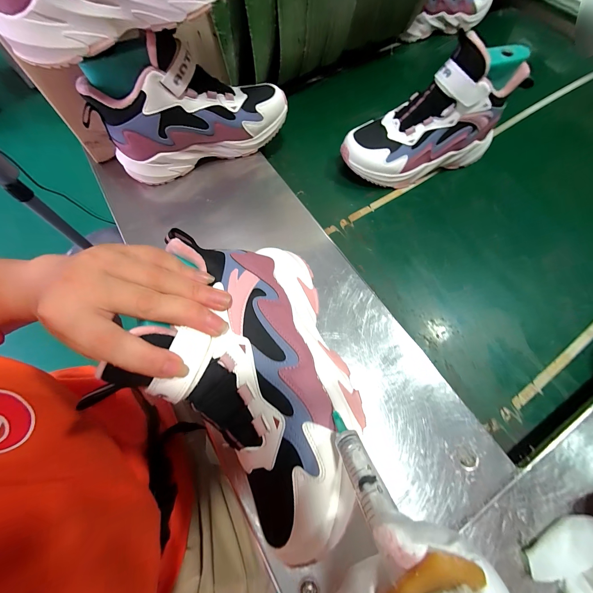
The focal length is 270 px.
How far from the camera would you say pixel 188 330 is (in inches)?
7.23

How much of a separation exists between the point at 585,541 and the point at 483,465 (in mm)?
80

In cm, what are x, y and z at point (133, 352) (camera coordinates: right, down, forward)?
(-9.3, 3.2, 15.4)

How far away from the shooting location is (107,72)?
0.29m

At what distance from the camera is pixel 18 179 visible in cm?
77.7

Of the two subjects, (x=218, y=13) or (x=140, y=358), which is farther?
(x=218, y=13)

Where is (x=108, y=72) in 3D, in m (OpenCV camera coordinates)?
(-0.202, -0.240, 0.290)

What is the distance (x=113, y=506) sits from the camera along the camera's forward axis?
0.21 m

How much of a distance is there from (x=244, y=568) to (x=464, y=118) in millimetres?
681

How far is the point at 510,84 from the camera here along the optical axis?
365mm

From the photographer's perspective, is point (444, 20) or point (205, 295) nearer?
point (205, 295)

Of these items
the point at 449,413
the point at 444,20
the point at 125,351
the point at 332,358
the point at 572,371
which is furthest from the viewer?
the point at 444,20

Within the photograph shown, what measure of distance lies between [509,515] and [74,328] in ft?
1.23

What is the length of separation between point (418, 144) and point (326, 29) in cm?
25.1

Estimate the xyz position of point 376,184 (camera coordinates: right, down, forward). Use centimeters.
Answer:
(12.7, -17.8, 43.0)

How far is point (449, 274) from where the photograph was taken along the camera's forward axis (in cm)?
38.4

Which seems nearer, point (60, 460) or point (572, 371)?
point (60, 460)

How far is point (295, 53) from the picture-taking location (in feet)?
1.45

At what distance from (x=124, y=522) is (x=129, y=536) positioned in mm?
11

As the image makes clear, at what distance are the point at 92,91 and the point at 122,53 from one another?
0.171ft

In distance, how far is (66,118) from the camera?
352 millimetres

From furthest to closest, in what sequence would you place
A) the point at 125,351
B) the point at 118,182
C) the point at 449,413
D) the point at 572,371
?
1. the point at 118,182
2. the point at 572,371
3. the point at 449,413
4. the point at 125,351

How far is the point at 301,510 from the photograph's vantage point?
174 millimetres
